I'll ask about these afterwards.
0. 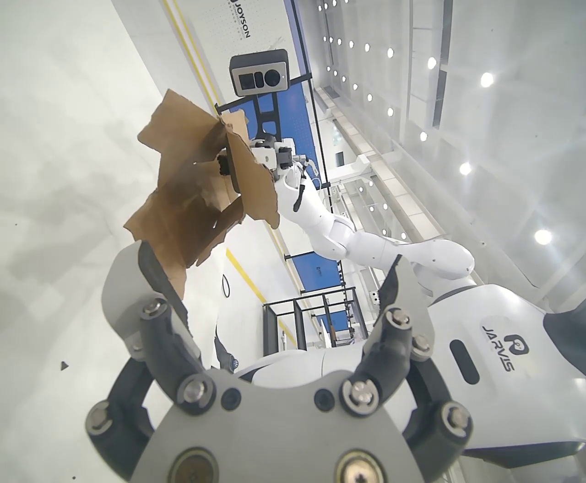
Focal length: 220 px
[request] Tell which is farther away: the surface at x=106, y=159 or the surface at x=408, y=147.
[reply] the surface at x=408, y=147
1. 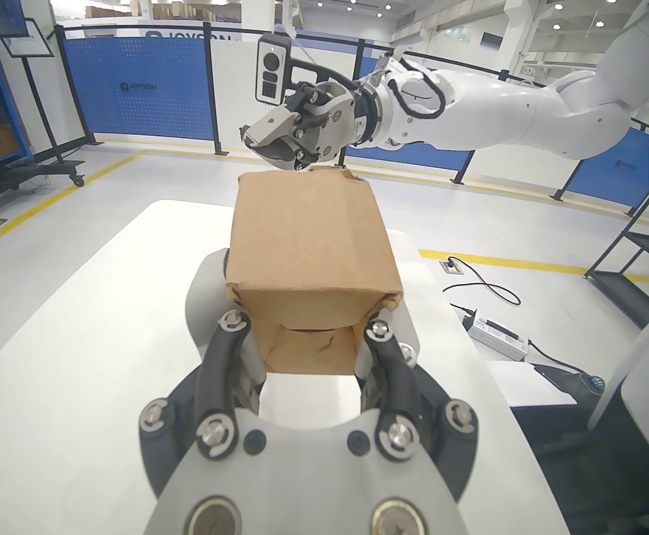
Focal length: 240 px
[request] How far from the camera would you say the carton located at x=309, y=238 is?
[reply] about 105 mm
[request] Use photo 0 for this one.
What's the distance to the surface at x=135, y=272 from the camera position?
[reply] about 84 mm
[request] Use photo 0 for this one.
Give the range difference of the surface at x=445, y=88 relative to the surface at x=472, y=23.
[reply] about 898 mm
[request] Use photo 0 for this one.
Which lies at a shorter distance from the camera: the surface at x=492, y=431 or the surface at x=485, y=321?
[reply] the surface at x=492, y=431
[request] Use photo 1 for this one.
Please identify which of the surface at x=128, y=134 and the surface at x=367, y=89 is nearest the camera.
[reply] the surface at x=367, y=89
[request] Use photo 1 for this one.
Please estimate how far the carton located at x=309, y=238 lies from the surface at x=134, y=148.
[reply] about 3578 mm
